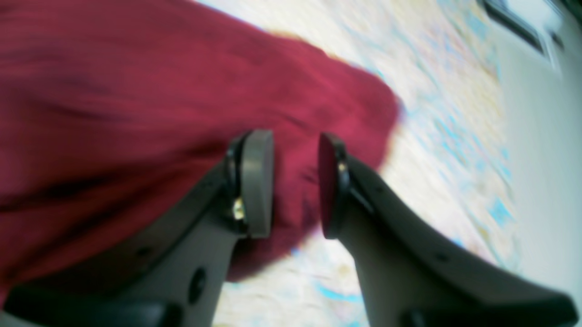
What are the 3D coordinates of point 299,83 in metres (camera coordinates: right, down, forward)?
(0.009, -0.077, 0.238)

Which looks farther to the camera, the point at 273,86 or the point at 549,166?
the point at 549,166

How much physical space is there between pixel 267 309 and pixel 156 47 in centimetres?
22.0

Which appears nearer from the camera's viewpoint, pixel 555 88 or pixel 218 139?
pixel 218 139

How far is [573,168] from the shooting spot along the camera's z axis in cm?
36.7

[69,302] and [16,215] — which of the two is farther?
[16,215]

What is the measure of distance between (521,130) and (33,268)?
526 mm

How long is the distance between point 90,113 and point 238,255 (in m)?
0.142

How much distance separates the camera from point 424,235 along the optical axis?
0.062 meters

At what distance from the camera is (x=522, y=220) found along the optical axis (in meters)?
0.290

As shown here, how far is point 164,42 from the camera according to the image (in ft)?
0.676

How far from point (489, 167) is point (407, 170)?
0.130m

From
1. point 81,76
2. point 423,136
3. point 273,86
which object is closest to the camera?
point 81,76

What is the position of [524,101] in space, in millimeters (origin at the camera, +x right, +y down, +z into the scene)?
(358, -95, 377)

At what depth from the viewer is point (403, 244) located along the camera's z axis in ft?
0.197

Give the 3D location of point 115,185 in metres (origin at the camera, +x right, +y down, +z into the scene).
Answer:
(-0.115, 0.014, 0.164)

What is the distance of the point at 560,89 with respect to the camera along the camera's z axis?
1.437 feet

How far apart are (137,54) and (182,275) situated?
0.198m

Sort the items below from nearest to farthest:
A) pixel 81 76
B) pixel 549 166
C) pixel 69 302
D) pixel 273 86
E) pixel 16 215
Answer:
pixel 69 302, pixel 16 215, pixel 81 76, pixel 273 86, pixel 549 166

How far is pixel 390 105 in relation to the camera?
0.271 m

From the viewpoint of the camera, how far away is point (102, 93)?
17.6 cm

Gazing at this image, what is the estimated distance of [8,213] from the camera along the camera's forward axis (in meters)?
0.141

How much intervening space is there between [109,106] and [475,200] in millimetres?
356
